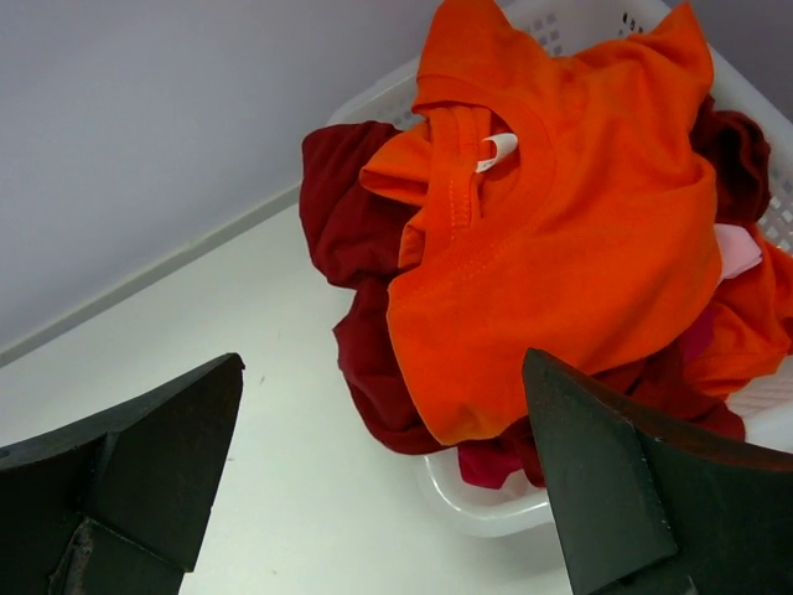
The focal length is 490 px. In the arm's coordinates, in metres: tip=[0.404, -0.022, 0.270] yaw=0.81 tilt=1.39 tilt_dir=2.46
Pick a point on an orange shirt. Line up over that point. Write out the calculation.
Orange shirt: at (558, 248)
Going straight down, the gripper lands at: (441, 411)
Offset right in the image ≈ 0.054 m
Offset up in the image ≈ 0.074 m
Image right, in the arm's axes = (cos(yaw), sin(yaw)) = (cos(0.81), sin(0.81)) = (0.689, 0.724)
Image up, in the arm's axes = (-sin(yaw), cos(yaw)) = (-0.724, 0.689)
Move = offset right × image right + offset up × image up = 0.054 × (0.689, 0.724) + 0.074 × (-0.724, 0.689) = (-0.016, 0.090) m
Goal = tip + move = (0.404, -0.022) + (-0.016, 0.090) = (0.388, 0.068) m
Length of the move = √((-0.016)² + 0.090²) = 0.091 m
Lined up to begin with (within 0.02 m)? 0.091 ≥ 0.02, so no
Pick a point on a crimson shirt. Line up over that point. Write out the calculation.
Crimson shirt: at (341, 200)
Going straight down, the gripper lands at: (441, 411)
Offset right in the image ≈ -0.079 m
Offset up in the image ≈ 0.167 m
Image right, in the arm's axes = (cos(yaw), sin(yaw)) = (cos(0.81), sin(0.81)) = (0.689, 0.724)
Image up, in the arm's axes = (-sin(yaw), cos(yaw)) = (-0.724, 0.689)
Move = offset right × image right + offset up × image up = -0.079 × (0.689, 0.724) + 0.167 × (-0.724, 0.689) = (-0.175, 0.058) m
Goal = tip + move = (0.404, -0.022) + (-0.175, 0.058) = (0.229, 0.036) m
Length of the move = √((-0.175)² + 0.058²) = 0.184 m
Lined up to begin with (within 0.02 m)? 0.184 ≥ 0.02, so no
